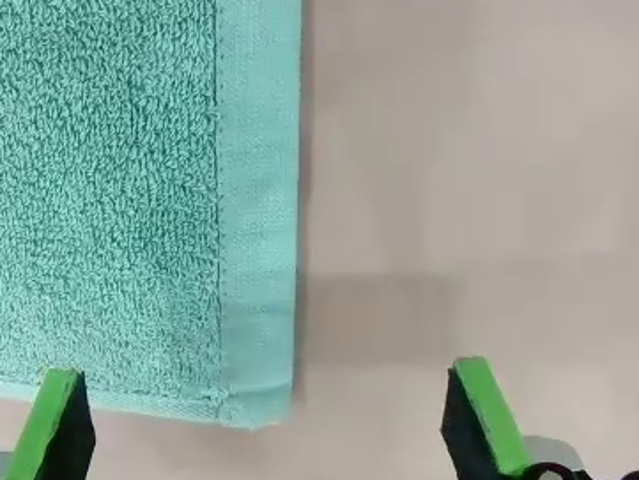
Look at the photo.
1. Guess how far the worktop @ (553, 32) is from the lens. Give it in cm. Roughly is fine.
I'd say 14 cm.
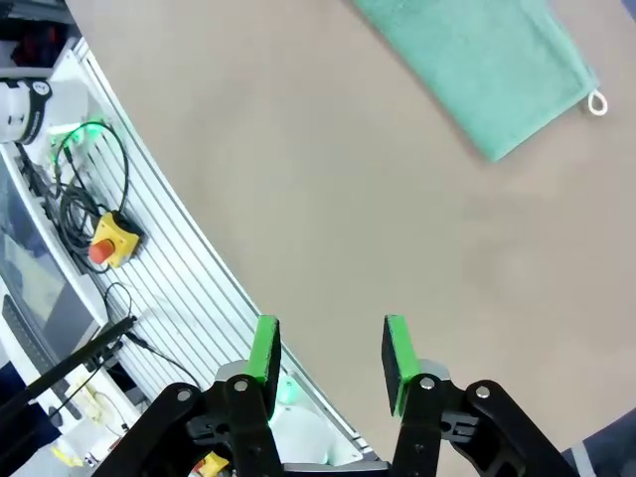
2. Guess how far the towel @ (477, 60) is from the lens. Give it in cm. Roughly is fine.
I'd say 31 cm.
